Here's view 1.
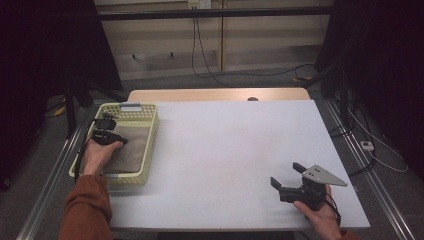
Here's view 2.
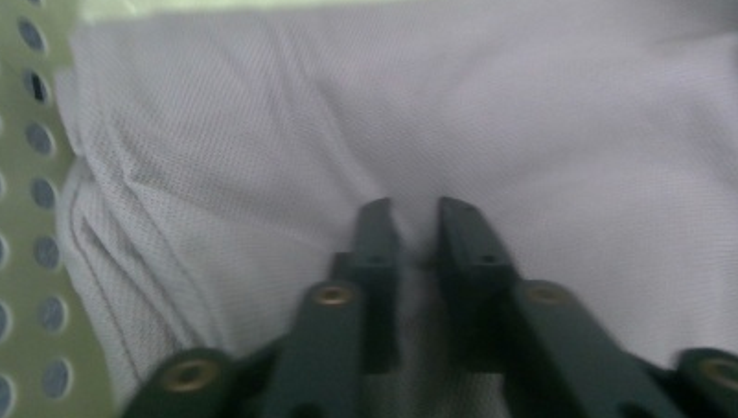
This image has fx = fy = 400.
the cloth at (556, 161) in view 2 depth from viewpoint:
12 cm
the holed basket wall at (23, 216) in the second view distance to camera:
10 cm
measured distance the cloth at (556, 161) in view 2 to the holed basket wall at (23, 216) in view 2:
14 cm
